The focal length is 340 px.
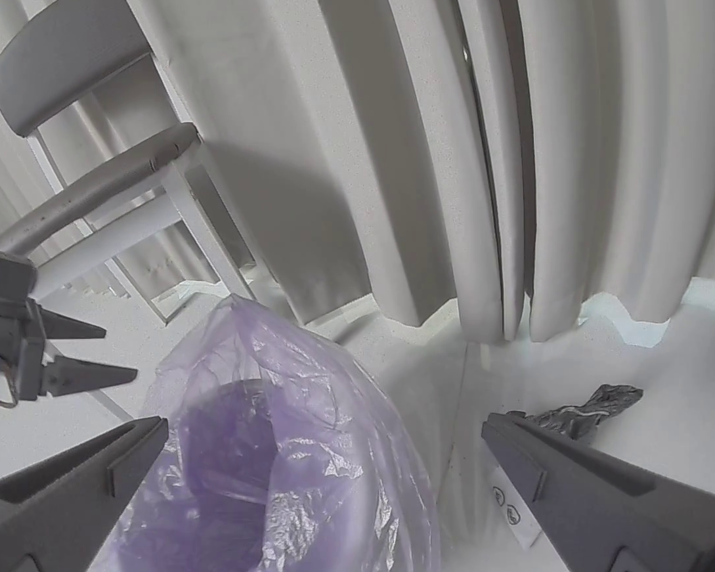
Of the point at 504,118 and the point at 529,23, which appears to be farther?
the point at 504,118

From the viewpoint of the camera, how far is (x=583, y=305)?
1.712 ft

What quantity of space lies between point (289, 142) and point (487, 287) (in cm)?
34.3

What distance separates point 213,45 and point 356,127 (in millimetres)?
228

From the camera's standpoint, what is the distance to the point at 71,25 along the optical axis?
0.401 meters

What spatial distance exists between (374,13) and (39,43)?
0.667 metres

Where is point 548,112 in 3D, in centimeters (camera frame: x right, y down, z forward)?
(18.1, -15.5, 27.1)

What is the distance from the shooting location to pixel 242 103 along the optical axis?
1.351ft

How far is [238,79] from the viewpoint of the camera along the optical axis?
15.38 inches

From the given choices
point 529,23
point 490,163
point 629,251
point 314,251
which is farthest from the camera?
point 314,251

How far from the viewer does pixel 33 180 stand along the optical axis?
2.448 ft

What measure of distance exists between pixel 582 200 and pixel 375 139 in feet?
0.809

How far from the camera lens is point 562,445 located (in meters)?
0.070

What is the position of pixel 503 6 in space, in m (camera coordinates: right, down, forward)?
(0.140, -0.248, 0.239)

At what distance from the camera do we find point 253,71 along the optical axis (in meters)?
0.392

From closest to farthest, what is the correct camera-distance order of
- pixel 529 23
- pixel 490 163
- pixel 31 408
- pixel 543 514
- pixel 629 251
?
pixel 543 514 < pixel 529 23 < pixel 490 163 < pixel 629 251 < pixel 31 408

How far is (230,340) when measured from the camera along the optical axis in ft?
0.944

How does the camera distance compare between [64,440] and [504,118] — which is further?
[64,440]

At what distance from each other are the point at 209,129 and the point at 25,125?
0.481m

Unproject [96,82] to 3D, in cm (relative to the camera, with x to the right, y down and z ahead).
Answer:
(-52.5, -40.7, 49.4)

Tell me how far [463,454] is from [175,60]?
643 millimetres

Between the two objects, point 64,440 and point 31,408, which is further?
point 31,408

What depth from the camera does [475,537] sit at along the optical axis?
342mm
